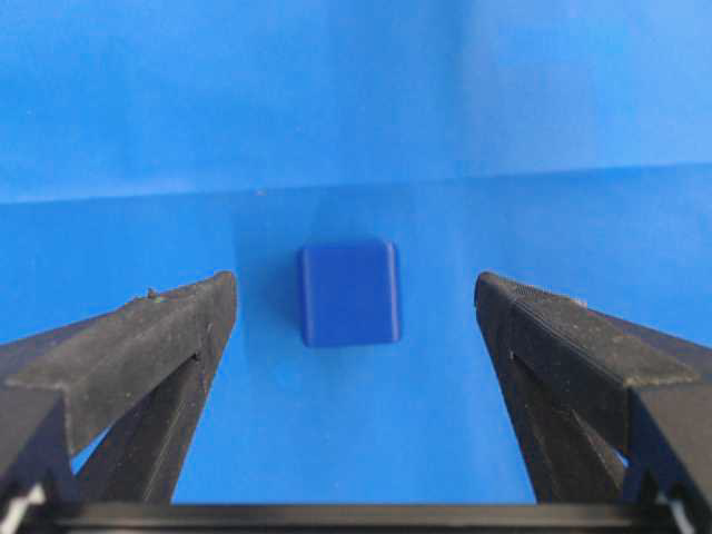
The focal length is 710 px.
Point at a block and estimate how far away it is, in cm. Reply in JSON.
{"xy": [347, 292], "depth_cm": 28.0}
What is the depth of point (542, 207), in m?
0.32
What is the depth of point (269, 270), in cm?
32.0
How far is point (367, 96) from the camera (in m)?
0.32
